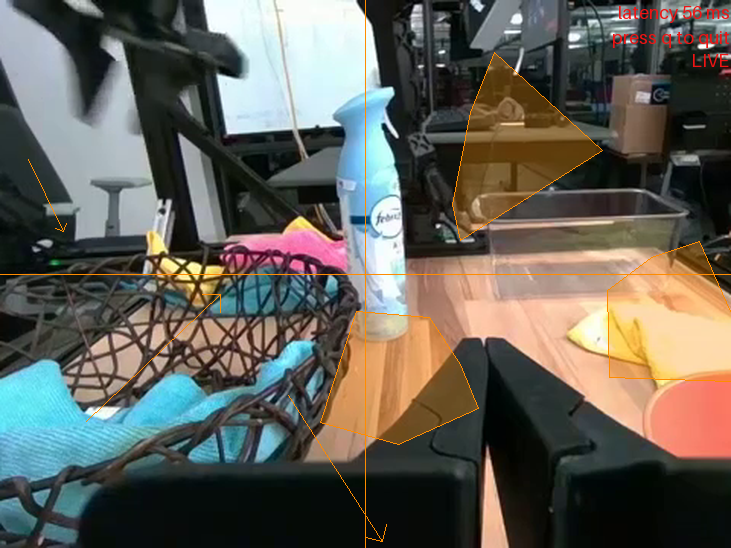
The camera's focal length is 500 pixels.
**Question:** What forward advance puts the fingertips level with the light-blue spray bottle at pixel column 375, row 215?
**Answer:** Around 36.2 centimetres.

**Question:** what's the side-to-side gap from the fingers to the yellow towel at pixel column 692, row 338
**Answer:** Right 22.3 centimetres.

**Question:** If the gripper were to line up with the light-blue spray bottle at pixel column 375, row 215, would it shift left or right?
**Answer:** Left.

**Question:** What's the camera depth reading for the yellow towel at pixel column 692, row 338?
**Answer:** Around 46.1 centimetres.

